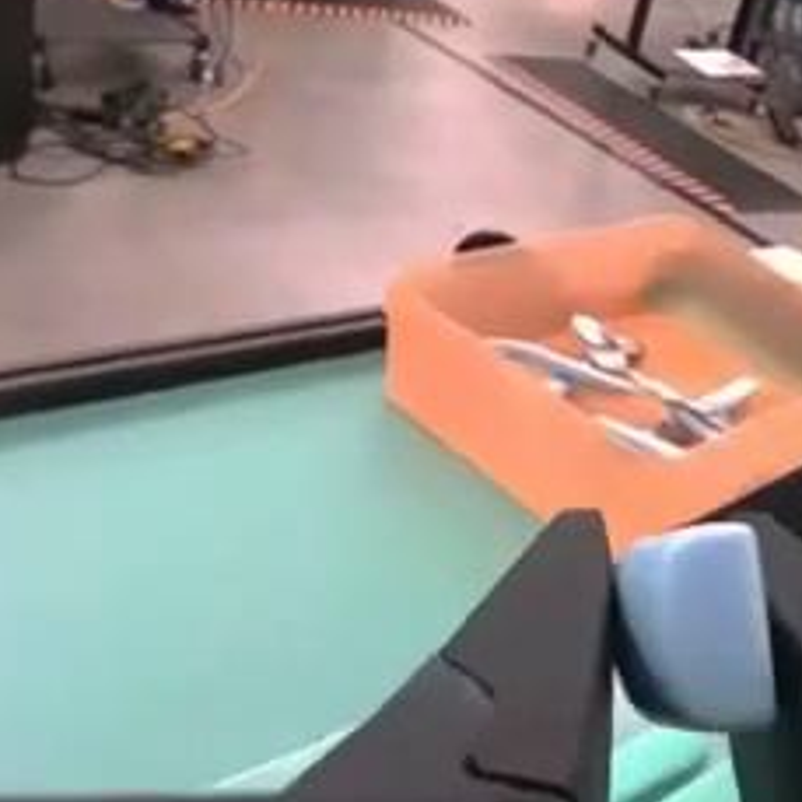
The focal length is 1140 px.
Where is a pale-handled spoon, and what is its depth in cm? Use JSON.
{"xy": [695, 621], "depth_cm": 8.6}
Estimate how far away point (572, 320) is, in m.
0.68
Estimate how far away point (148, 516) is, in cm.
46.6
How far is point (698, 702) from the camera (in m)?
0.09
